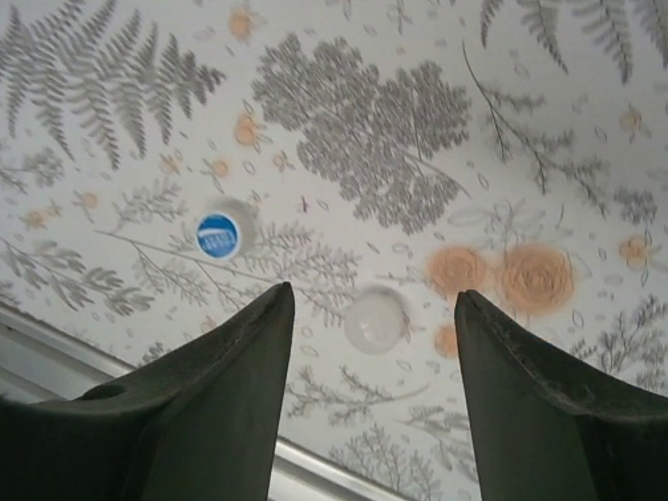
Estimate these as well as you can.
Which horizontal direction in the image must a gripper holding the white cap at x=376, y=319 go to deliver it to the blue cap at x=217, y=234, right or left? Left
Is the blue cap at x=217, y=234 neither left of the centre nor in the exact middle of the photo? No
